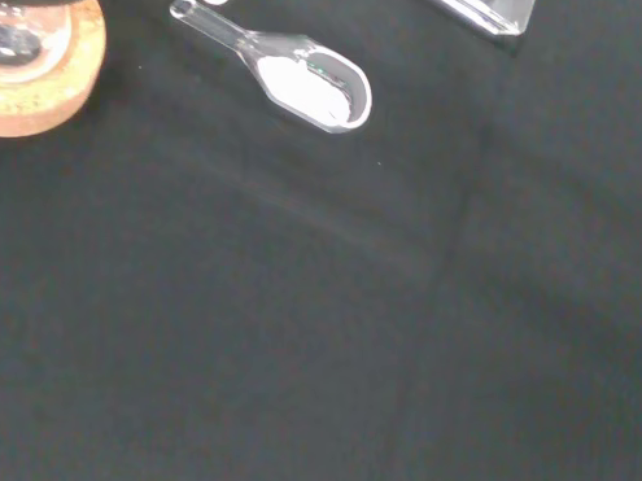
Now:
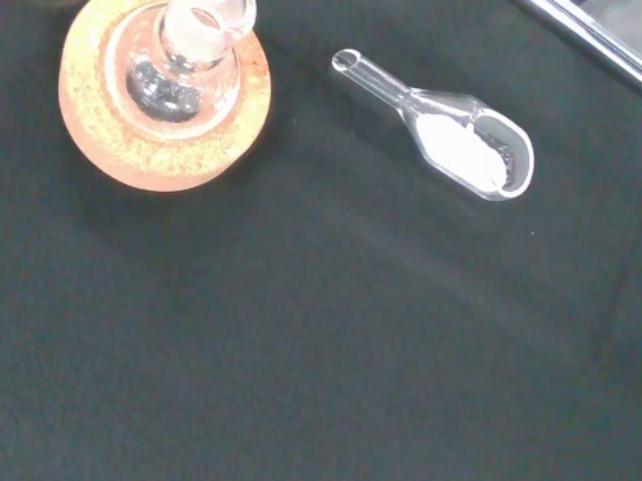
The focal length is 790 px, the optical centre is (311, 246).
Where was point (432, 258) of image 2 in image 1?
[283, 190]
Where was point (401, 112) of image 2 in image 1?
[241, 54]
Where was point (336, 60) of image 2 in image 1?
[174, 8]
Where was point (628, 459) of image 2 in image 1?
[483, 363]
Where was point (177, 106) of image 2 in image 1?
[12, 52]
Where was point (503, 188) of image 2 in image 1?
[347, 122]
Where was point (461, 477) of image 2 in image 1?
[323, 387]
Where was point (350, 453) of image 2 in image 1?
[214, 371]
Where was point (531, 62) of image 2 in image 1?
[367, 7]
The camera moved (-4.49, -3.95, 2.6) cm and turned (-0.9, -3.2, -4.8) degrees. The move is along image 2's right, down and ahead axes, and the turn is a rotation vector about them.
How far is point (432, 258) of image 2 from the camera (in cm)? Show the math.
Same point in image 1: (283, 190)
Lens distortion: small
Without the rotation = (283, 190) rotated by (0.9, 3.2, 4.8) degrees = (332, 177)
Parallax in x = 332 − 432 = -100 px
Pixels from centre = 332 − 311 = 21 px
Depth = (focal length × move right − pixels from centre × move ahead) ÷ parallax = (790 × (-4.49) − 21 × 2.6) ÷ (-100) = (-3547.1 − 54.6) ÷ (-100) = -3601.7 ÷ (-100) = 36.0 cm
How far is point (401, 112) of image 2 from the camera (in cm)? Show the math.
Same point in image 1: (241, 54)
Lens distortion: small
Without the rotation = (241, 54) rotated by (0.9, 3.2, 4.8) degrees = (302, 38)
Parallax in x = 302 − 401 = -99 px
Pixels from centre = 302 − 311 = -9 px
Depth = (focal length × move right − pixels from centre × move ahead) ÷ parallax = (790 × (-4.49) − (-9) × 2.6) ÷ (-99) = (-3547.1 − (-23.4)) ÷ (-99) = -3523.7 ÷ (-99) = 35.6 cm
